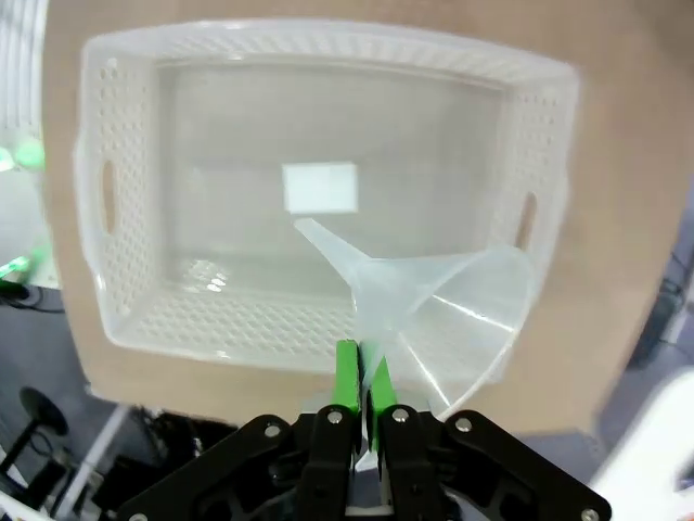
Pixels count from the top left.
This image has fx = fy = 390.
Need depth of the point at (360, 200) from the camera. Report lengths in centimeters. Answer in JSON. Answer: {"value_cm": 28.6}
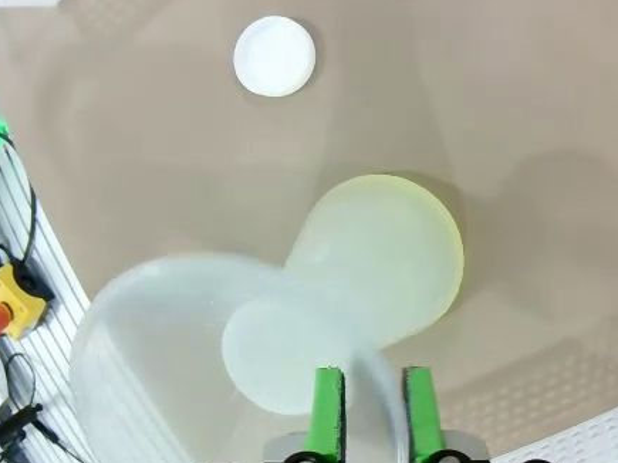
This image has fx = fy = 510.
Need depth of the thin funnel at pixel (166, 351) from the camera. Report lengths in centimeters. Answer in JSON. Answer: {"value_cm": 17.1}
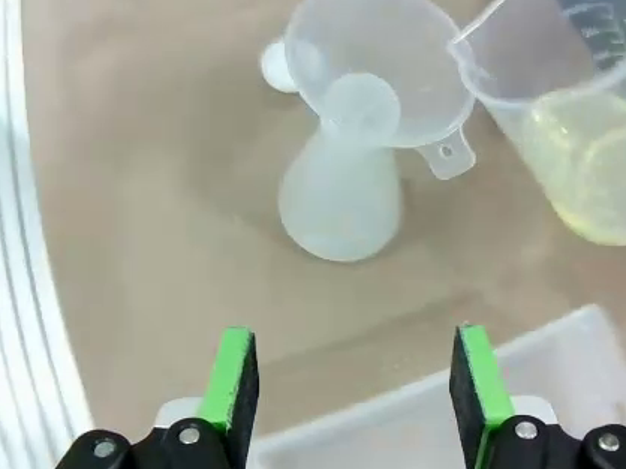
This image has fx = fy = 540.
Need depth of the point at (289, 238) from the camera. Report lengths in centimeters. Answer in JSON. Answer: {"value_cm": 45.9}
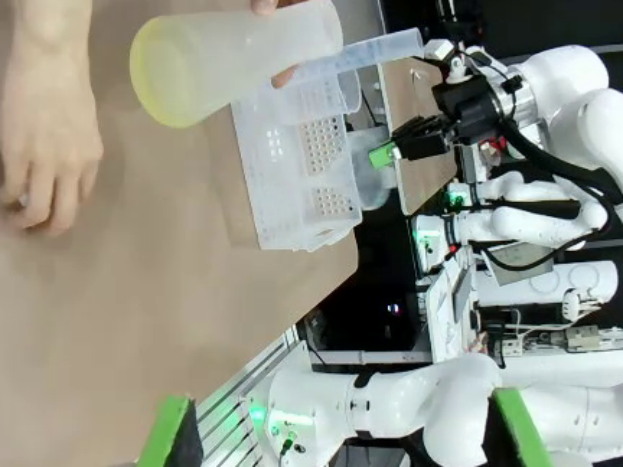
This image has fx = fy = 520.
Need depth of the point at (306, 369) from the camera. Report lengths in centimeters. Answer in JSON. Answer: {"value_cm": 95.5}
